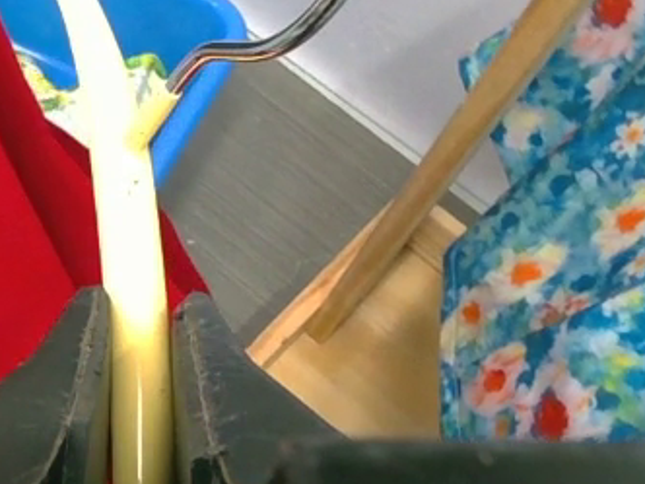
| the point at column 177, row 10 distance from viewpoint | 642 mm. |
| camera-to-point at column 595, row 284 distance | 379 mm. |
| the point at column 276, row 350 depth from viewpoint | 606 mm. |
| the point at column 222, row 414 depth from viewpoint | 89 mm. |
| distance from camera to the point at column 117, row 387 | 121 mm. |
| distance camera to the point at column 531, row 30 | 354 mm. |
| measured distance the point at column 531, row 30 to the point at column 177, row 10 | 361 mm. |
